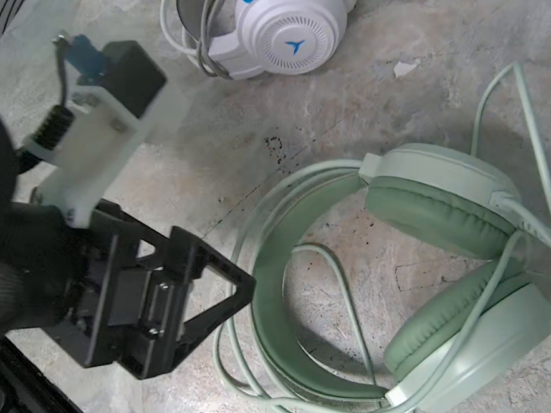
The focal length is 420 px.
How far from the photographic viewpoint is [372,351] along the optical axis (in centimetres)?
32.1

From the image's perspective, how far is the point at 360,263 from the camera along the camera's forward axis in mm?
345

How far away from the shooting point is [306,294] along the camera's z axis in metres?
0.355

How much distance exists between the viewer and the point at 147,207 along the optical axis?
1.468 feet

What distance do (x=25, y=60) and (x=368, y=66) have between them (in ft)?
1.545

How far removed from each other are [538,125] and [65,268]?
0.342 m

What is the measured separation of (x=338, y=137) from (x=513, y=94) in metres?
0.153

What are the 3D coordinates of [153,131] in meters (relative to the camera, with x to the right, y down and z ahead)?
(-0.065, -0.039, 0.241)

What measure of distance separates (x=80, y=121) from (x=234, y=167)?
209mm

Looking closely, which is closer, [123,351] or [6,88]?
[123,351]

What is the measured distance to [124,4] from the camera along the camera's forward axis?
1.841 ft

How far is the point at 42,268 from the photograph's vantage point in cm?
20.3

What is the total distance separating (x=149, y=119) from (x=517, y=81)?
284 millimetres

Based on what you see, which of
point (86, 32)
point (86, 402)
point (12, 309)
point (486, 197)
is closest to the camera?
point (12, 309)

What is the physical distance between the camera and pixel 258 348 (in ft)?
1.076

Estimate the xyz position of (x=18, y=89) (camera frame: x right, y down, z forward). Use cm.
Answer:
(-32.9, -14.3, 58.8)

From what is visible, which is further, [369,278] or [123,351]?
[369,278]

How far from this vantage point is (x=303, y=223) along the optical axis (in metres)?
0.362

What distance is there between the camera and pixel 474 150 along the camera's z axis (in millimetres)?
331

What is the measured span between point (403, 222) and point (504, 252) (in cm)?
6.1

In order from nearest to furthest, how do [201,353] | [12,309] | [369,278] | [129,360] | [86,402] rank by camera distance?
[12,309] < [129,360] < [369,278] < [201,353] < [86,402]

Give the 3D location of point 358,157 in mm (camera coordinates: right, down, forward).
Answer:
(77, -41, 372)

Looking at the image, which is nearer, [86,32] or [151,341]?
[151,341]
